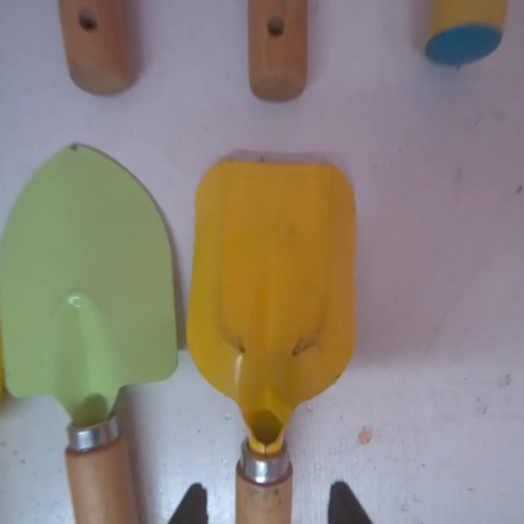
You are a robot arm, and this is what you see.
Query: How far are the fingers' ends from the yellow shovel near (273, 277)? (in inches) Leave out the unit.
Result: 3
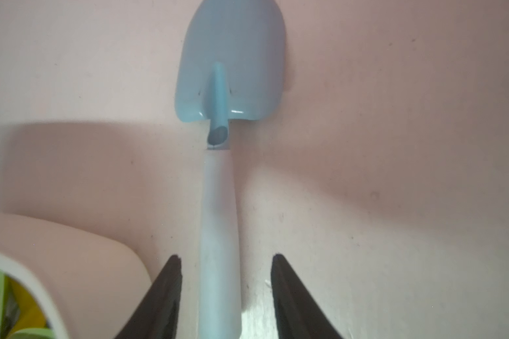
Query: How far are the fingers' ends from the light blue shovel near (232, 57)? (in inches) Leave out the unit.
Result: 4
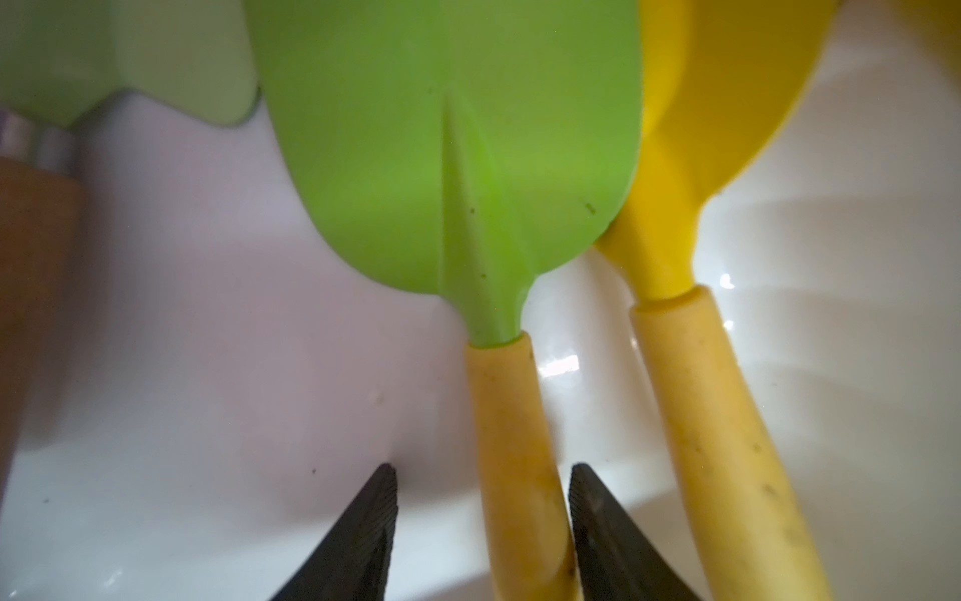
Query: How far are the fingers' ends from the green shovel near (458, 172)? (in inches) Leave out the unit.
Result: 3
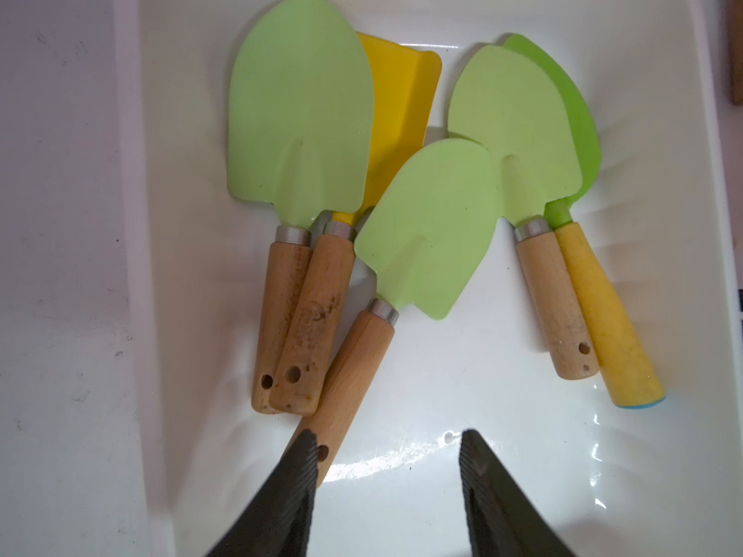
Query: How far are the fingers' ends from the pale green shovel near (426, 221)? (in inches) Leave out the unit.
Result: 5
